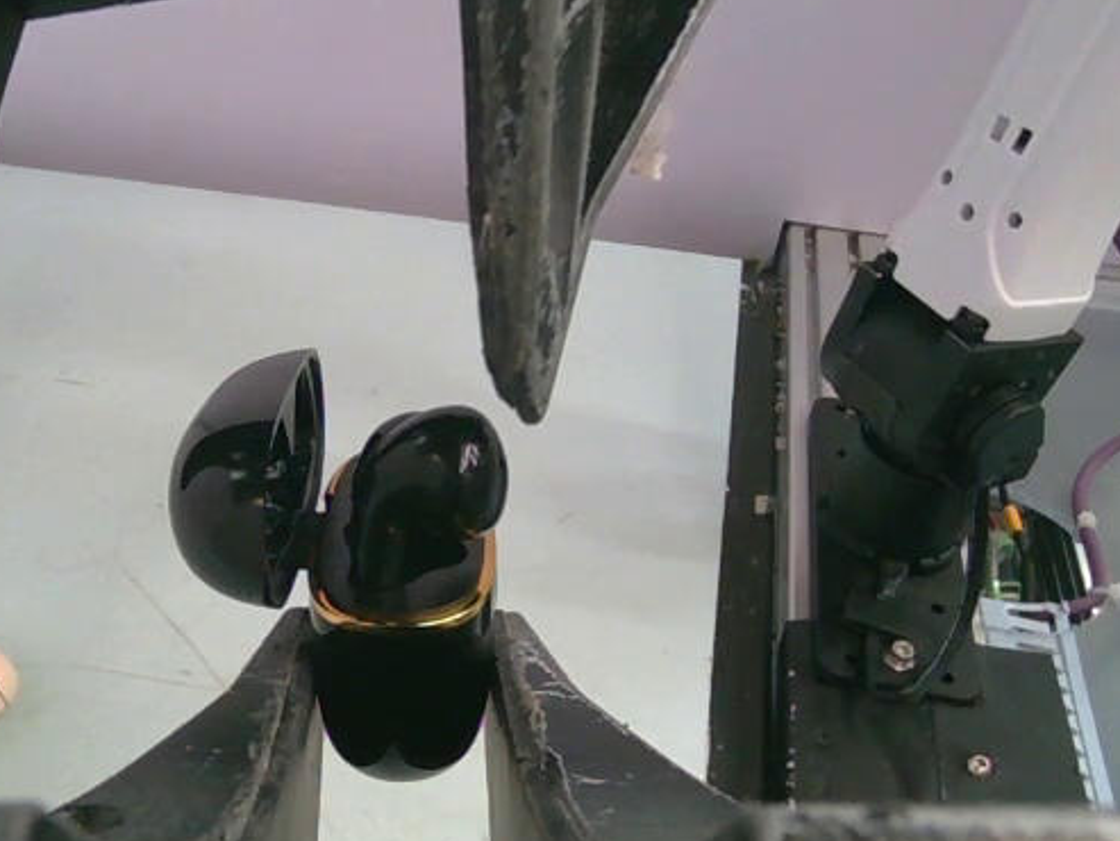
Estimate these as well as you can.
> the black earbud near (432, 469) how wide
Close to 17 mm.
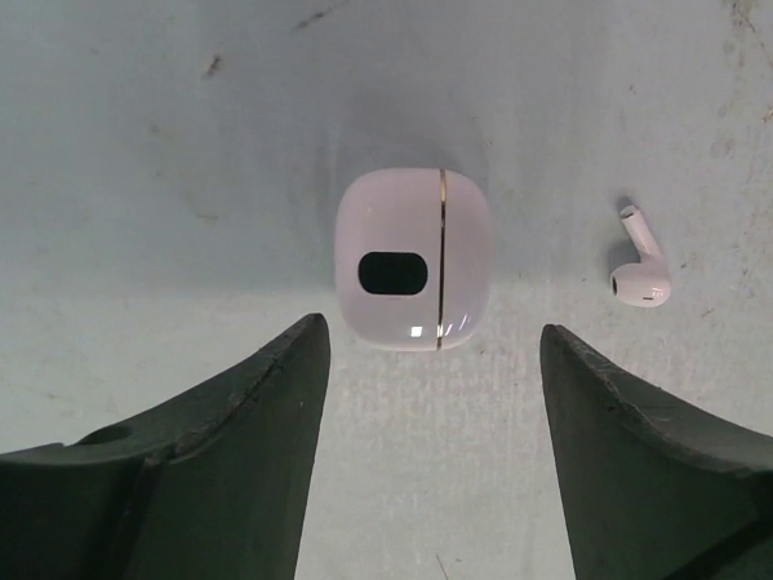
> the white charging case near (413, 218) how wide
Close to 43 mm.
